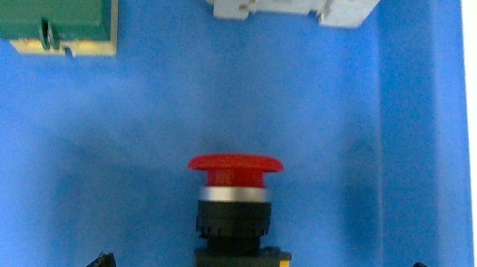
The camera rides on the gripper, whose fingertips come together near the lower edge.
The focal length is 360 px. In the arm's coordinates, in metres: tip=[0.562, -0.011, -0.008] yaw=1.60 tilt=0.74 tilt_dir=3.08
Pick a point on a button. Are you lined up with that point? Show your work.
Button: pixel (234, 264)
Where the gripper would land if lowered vertically: (241, 259)
Gap right in the picture ≈ -0.002 m
Gap up in the picture ≈ -0.002 m
Picture right, in the arm's axes = (cos(yaw), sin(yaw)) = (cos(1.60), sin(1.60)) = (-0.029, 1.000)
Picture up, in the arm's axes = (-sin(yaw), cos(yaw)) = (-1.000, -0.029)
Move = gap right × picture right + gap up × picture up = -0.002 × (-0.029, 1.000) + (-0.002) × (-1.000, -0.029) = (0.002, -0.002) m
Goal = tip + move = (0.562, -0.011) + (0.002, -0.002) = (0.564, -0.013) m
Distance to move = √(0.002² + (-0.002)²) = 0.003 m
Lined up (within 0.02 m)? 0.003 < 0.02, so yes
